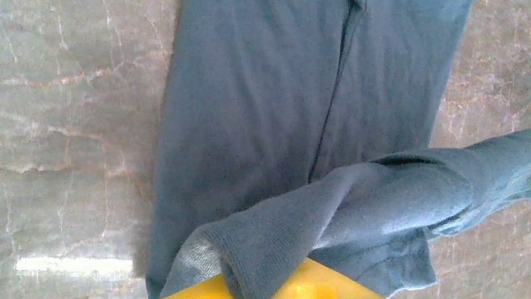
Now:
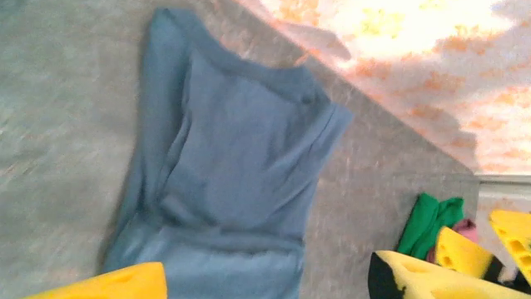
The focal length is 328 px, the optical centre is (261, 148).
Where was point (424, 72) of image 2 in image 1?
out of view
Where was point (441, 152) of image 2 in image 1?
out of view
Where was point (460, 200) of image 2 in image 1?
out of view
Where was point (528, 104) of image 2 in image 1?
out of view
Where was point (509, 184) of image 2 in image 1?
out of view
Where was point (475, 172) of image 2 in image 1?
out of view
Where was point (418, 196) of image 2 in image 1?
out of view
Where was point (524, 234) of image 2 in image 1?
out of view
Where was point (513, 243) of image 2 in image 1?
out of view
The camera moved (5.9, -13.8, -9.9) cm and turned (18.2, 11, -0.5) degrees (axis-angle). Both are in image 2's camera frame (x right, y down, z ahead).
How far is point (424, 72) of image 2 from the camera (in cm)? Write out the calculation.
Same point in image 1: out of view, so can't triangulate
Estimated depth ≈ 42.1 cm
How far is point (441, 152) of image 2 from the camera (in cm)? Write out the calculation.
Same point in image 1: out of view, so can't triangulate
Estimated depth ≈ 61.8 cm
